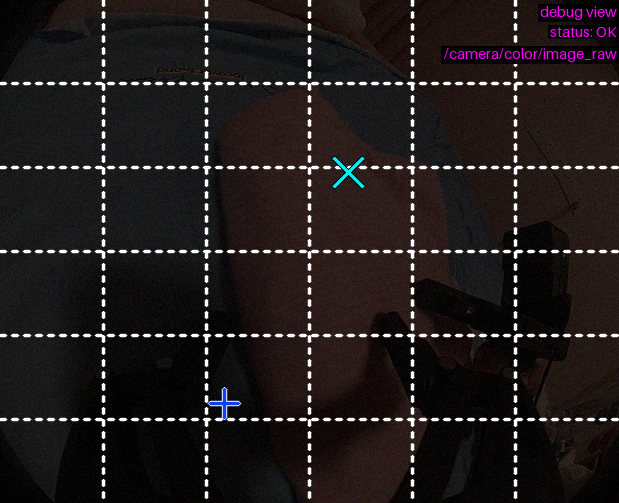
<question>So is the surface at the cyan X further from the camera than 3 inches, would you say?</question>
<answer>yes</answer>
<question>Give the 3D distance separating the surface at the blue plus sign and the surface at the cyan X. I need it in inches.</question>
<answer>5.5 inches</answer>
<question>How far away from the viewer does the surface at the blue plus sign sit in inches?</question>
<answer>3.5 inches</answer>
